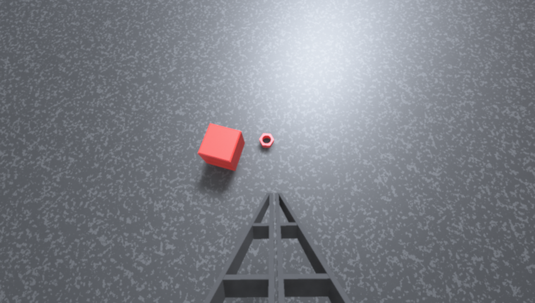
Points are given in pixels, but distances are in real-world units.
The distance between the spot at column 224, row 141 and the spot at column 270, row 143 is 3.6 cm.
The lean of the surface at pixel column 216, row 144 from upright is 90 degrees.
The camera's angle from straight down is 20 degrees.
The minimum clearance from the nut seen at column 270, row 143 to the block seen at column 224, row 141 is 1.1 cm.
